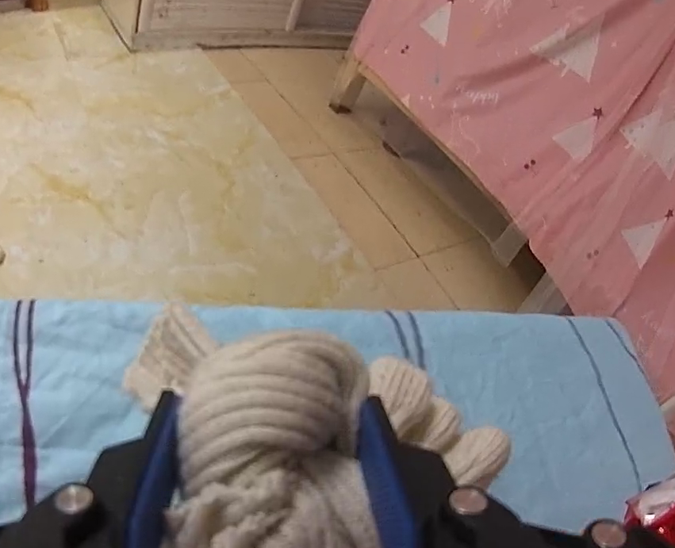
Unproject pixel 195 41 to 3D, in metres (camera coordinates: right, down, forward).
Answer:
(-0.587, -1.023, 1.901)

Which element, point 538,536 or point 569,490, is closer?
point 538,536

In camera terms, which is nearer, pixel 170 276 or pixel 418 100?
pixel 170 276

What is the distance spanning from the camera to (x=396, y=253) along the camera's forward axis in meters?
1.512

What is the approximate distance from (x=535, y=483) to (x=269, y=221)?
3.993 feet

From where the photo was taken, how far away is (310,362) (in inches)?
4.29

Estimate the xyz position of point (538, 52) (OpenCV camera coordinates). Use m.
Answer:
(0.619, -0.659, 1.278)

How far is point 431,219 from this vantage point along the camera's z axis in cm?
168.9

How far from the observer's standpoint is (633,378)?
1.135 ft

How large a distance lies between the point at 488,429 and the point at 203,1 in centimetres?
208.8

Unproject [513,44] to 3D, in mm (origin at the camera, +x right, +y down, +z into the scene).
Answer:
(557, -697, 1318)

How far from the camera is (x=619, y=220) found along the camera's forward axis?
1200 mm

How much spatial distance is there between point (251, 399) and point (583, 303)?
55.04 inches

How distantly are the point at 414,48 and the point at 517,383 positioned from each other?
5.006 ft

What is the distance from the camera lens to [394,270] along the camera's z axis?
57.60 inches

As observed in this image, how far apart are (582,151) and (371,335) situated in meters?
1.267

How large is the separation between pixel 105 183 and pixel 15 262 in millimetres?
368

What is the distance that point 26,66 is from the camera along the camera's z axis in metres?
1.482

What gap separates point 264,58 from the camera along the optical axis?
2041 mm

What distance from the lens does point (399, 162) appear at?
1851 mm

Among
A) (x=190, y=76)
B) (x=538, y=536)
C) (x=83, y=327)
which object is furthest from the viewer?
(x=190, y=76)

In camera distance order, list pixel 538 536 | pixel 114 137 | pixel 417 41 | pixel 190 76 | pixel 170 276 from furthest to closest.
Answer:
pixel 190 76 > pixel 417 41 > pixel 114 137 > pixel 170 276 > pixel 538 536

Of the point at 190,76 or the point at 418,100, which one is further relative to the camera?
the point at 190,76
